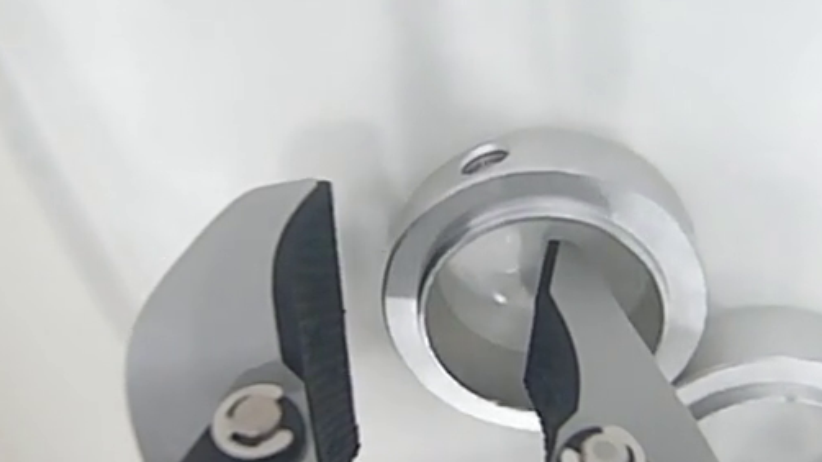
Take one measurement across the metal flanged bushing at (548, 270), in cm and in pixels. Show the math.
Real span ≈ 4.8 cm
Opposite edges: (390, 330), (686, 219)
Apparent span = √((686 - 390)² + (330 - 219)²) = 316 px
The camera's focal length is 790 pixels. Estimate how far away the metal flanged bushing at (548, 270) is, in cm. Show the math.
Distance from the camera = focal length × real span / apparent span = 790 × 4.8 / 316 = 12.0 cm
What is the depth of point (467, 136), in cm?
12.1
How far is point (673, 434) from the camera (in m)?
0.09
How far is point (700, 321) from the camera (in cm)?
12.0
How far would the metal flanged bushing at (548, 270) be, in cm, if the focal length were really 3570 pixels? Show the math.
Distance from the camera = focal length × real span / apparent span = 3570 × 4.8 / 316 = 54.2 cm
